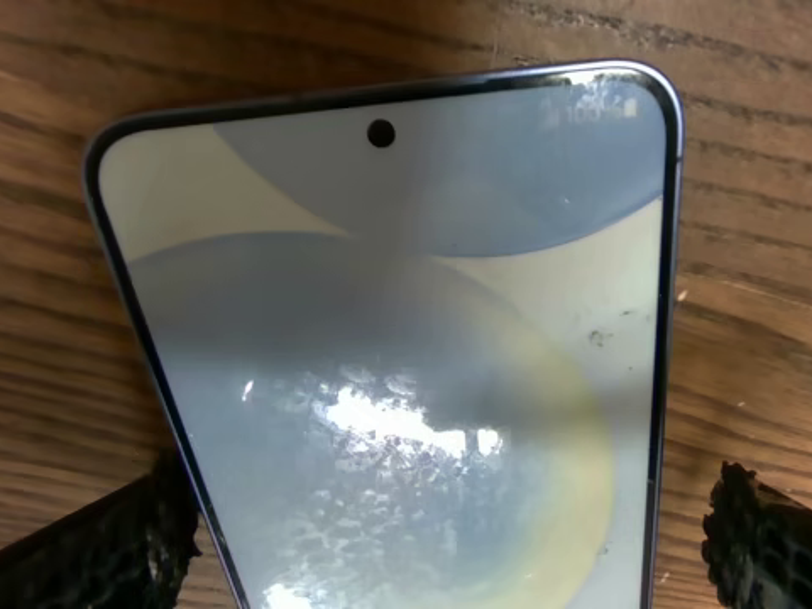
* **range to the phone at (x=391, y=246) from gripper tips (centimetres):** 4.7
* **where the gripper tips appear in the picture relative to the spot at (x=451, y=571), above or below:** above
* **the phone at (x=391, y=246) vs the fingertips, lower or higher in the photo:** higher
